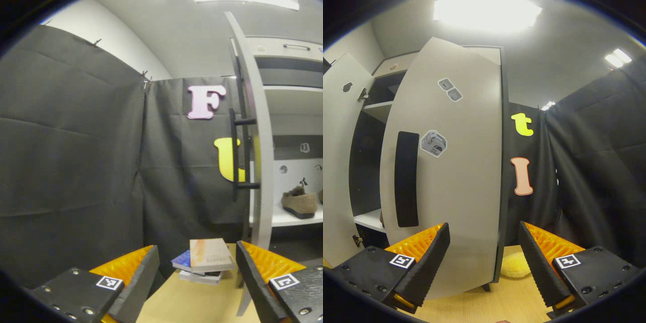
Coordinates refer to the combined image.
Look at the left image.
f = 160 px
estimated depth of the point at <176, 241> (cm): 113.4
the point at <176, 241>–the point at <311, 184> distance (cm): 105.3
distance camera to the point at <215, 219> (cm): 101.7
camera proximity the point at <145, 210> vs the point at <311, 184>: point at <311, 184>
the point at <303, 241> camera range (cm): 49.4
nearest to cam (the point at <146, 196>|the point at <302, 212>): point at <302, 212>
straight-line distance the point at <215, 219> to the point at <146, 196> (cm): 57.4
